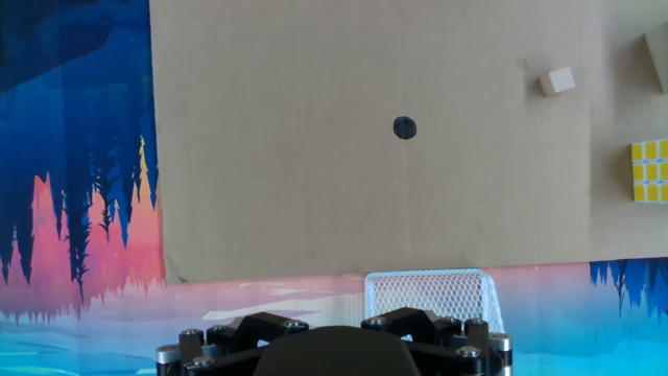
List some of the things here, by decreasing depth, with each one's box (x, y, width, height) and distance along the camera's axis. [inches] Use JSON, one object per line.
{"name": "white mesh basket", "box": [365, 268, 139, 64], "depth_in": 17.5}
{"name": "black round disc", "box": [393, 116, 23, 24], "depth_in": 17.3}
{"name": "brown cardboard sheet", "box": [150, 0, 516, 283], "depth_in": 17.3}
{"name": "small wooden cube", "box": [540, 67, 36, 30], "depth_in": 16.6}

